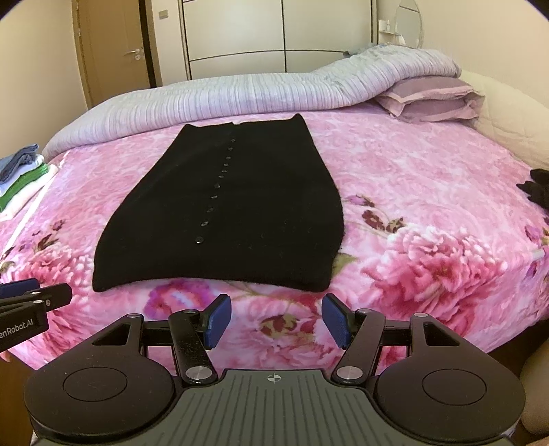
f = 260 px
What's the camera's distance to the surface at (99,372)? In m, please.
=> Depth: 0.048 meters.
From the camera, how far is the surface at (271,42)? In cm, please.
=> Looks like 172.9 centimeters.
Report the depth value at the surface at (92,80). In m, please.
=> It's 1.574 meters away.
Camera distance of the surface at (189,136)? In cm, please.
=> 71.5 centimeters or so.
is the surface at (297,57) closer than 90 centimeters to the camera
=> No
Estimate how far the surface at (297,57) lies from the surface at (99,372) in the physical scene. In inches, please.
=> About 96.6 inches apart.
